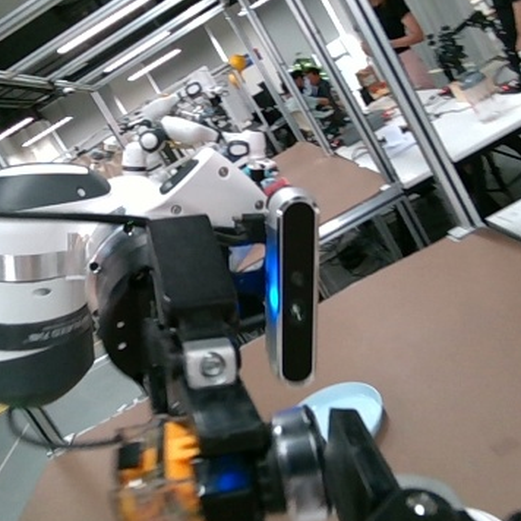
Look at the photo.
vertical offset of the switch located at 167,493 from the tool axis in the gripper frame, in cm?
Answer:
For the arm to point straight at the switch located at 167,493, its up/down shift in the gripper frame is 8.0 cm down.
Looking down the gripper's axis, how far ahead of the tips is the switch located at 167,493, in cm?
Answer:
The approach depth from the fingertips to the switch located at 167,493 is about 8.7 cm.
